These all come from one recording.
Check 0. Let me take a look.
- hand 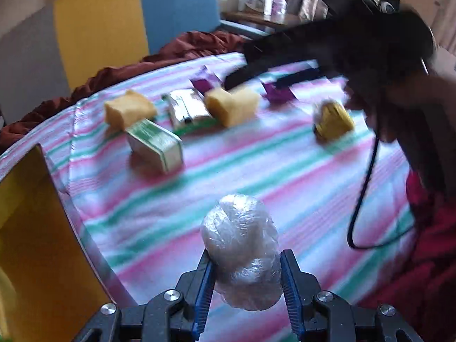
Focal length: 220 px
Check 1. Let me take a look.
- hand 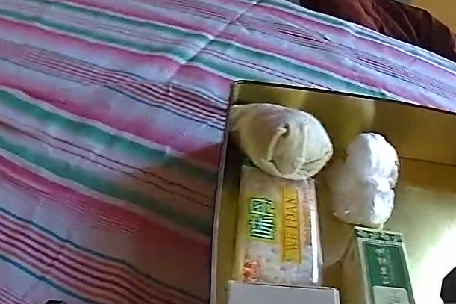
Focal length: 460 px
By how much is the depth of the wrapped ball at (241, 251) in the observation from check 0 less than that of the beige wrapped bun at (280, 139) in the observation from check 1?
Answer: 16.9 cm
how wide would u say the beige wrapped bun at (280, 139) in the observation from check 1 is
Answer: 4.5 cm
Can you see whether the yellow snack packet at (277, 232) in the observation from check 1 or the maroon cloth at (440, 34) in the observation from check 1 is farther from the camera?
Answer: the maroon cloth
